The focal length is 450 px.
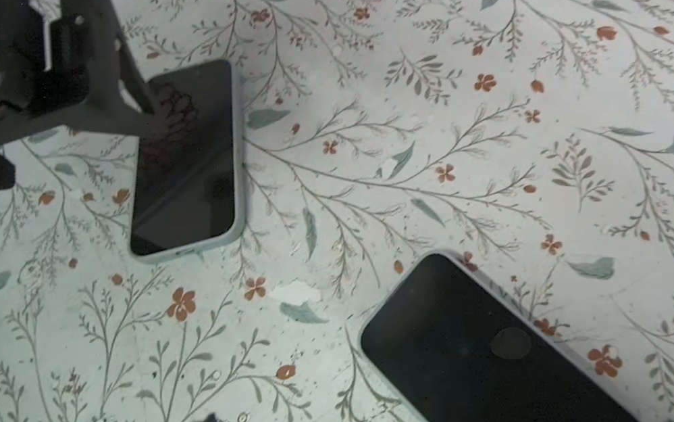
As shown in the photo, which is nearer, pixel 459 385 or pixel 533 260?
pixel 459 385

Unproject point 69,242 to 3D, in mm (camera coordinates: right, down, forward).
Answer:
(-175, 19, 361)

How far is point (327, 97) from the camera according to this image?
0.357 metres

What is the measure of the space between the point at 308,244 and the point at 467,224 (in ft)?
0.344

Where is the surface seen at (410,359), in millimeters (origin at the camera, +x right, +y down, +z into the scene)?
(42, 76, 249)

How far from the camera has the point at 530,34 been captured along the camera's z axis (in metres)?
0.331

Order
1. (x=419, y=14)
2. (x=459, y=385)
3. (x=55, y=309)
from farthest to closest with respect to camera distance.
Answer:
(x=419, y=14), (x=55, y=309), (x=459, y=385)

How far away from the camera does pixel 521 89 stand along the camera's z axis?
31.3cm

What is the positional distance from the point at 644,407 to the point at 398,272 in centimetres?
15.3

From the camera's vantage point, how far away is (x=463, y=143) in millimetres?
307

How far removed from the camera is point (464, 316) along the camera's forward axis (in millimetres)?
249

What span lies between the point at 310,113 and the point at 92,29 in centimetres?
16.2

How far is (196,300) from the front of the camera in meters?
0.314

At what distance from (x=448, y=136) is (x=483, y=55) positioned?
77 millimetres

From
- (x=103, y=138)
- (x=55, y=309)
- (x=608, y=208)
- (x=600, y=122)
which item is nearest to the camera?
(x=608, y=208)

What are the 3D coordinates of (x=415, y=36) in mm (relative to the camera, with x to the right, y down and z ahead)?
(66, -133, 361)

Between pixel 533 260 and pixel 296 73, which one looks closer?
pixel 533 260

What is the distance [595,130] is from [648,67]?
0.070 meters

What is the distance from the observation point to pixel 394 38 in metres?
0.367

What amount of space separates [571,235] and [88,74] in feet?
0.841

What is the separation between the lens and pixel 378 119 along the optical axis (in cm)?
33.6

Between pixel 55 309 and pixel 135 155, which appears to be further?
pixel 135 155

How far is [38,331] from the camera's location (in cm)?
33.6
